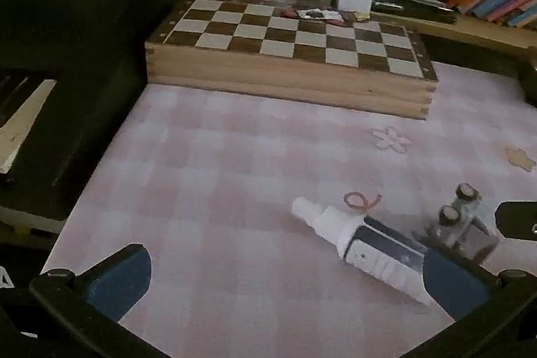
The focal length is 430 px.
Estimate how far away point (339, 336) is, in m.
0.233
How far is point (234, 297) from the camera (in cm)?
24.7
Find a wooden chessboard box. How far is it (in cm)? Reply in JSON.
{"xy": [248, 47], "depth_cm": 39.6}
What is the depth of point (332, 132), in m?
0.383
